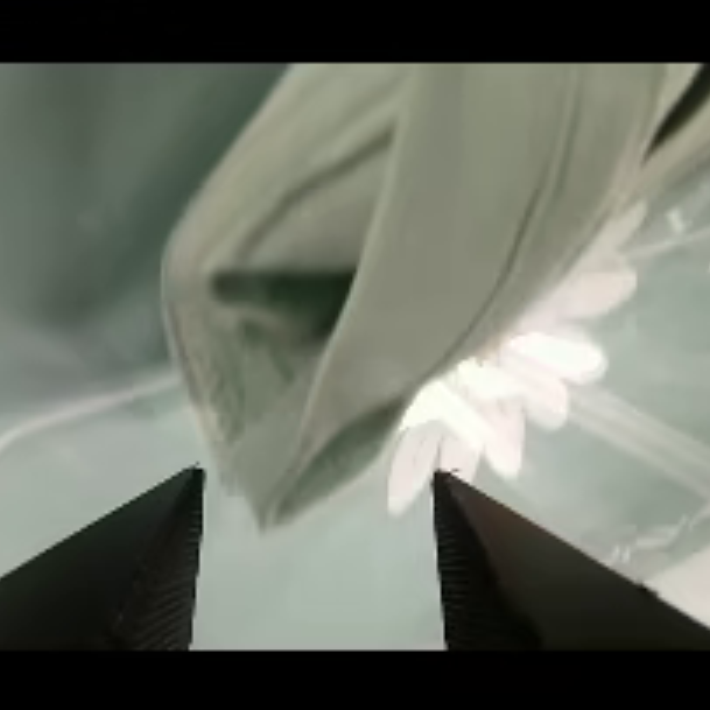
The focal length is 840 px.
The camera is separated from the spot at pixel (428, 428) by 24 cm.
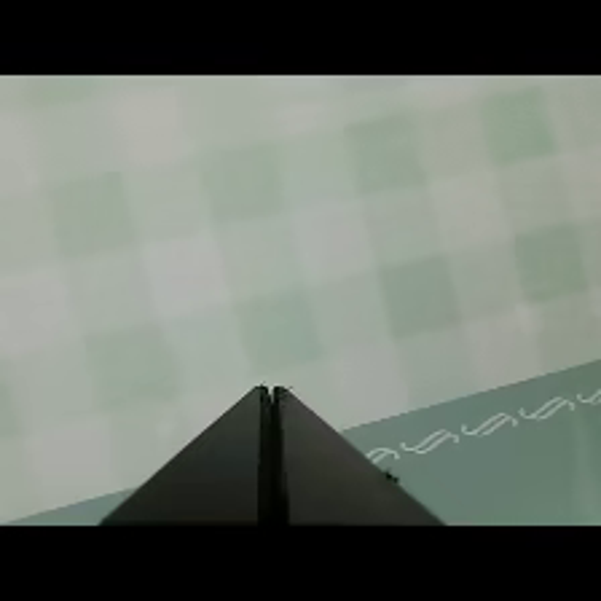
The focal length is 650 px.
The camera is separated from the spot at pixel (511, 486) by 35 cm.
